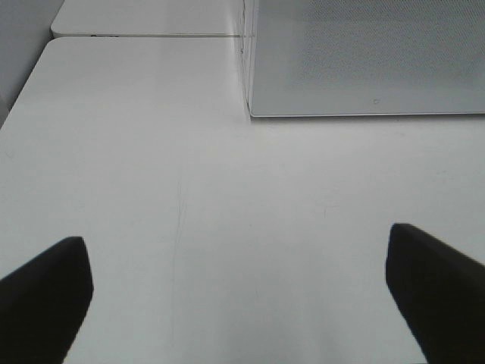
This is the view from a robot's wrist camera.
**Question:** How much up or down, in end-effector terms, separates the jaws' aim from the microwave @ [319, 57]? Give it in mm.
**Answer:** up 33

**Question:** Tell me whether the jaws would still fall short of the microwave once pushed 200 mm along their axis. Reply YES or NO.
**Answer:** YES

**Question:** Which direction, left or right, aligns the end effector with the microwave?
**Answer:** right

